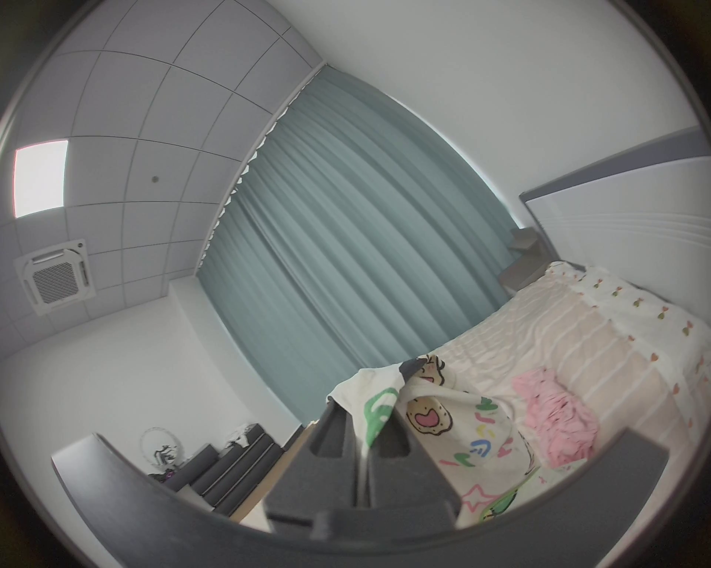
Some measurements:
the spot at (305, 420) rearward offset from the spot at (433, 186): 1.07 m
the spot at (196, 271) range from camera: 2.52 m
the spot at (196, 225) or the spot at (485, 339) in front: the spot at (485, 339)
